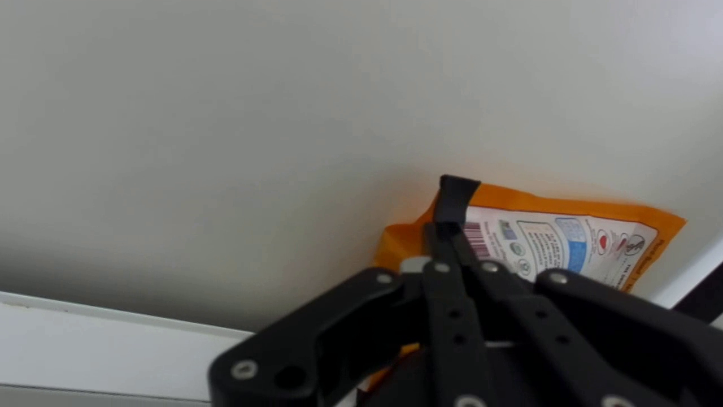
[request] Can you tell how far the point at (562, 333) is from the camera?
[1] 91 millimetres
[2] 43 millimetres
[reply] [1] 91 millimetres
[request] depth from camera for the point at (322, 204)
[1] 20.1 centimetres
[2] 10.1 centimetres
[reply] [1] 20.1 centimetres
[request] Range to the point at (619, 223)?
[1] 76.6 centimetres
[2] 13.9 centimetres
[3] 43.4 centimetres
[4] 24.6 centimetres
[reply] [4] 24.6 centimetres
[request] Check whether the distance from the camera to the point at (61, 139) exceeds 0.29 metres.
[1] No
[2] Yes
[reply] [1] No
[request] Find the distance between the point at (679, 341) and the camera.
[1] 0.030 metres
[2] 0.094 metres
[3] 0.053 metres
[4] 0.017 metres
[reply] [2] 0.094 metres
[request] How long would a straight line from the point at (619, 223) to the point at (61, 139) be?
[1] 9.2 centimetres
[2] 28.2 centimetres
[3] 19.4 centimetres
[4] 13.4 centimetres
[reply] [2] 28.2 centimetres
